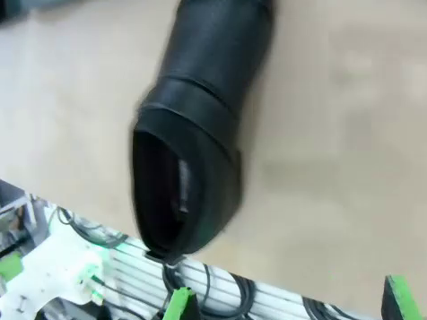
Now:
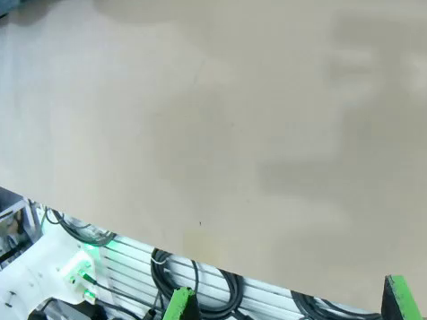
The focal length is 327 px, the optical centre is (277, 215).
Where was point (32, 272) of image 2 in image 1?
[41, 273]
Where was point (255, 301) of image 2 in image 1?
[265, 307]
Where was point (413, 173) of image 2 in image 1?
out of view
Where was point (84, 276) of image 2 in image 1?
[92, 277]
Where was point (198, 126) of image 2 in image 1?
hidden
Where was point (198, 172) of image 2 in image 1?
hidden
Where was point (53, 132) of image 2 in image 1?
[71, 133]
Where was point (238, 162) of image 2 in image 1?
[266, 174]
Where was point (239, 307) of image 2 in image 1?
[250, 313]
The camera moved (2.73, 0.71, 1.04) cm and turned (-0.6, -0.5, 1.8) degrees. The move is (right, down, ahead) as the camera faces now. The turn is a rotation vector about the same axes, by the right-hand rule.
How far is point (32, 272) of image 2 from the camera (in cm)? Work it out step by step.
Same point in image 1: (41, 273)
Lens distortion: too large to triangulate
Depth ≈ 48.9 cm
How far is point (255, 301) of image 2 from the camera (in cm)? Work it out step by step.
Same point in image 1: (265, 307)
Lens distortion: small
Corrected for the turn = (265, 307) rotated by (0.6, 0.5, -1.8) degrees = (271, 304)
Parallax in x = 271 − 255 = 16 px
Pixels from centre = 271 − 277 = -6 px
Depth = (focal length × move right − pixels from centre × move ahead) ÷ parallax = (327 × 2.73 − (-6) × 1.04) ÷ 16 = (892.71 − (-6.24)) ÷ 16 = 898.95 ÷ 16 = 56.2 cm
